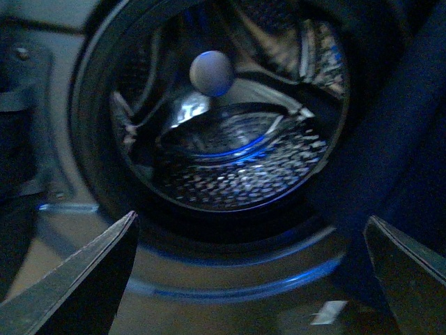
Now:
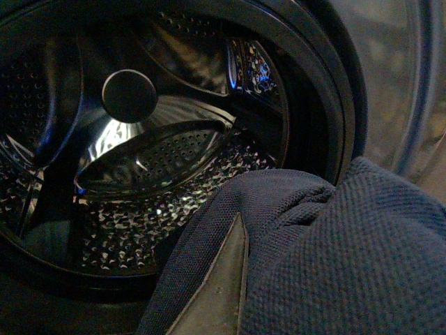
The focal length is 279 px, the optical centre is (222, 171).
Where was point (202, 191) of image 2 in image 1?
[260, 166]
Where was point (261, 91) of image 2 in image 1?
[327, 82]
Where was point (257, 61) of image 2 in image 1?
[329, 53]
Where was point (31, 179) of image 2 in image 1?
[127, 133]
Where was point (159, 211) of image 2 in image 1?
[220, 177]
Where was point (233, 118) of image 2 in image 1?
[298, 106]
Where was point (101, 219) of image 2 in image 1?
[174, 174]
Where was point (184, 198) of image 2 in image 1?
[243, 170]
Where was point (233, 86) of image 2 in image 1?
[303, 76]
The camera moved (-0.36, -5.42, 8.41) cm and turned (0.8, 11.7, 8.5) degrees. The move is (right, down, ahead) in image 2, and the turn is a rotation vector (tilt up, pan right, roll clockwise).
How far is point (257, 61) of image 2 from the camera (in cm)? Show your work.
In image 1: (329, 53)
Lens distortion: small
Corrected for the turn = (329, 53) rotated by (-0.8, -11.7, -8.5) degrees = (250, 53)
Disparity in y = 53 - 61 = -8 px, too small to triangulate
Estimated depth ≈ 59.8 cm
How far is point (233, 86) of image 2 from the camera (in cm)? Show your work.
In image 1: (303, 76)
Lens distortion: small
Corrected for the turn = (303, 76) rotated by (-0.8, -11.7, -8.5) degrees = (230, 77)
Disparity in y = 77 - 86 = -9 px, too small to triangulate
Estimated depth ≈ 66.7 cm
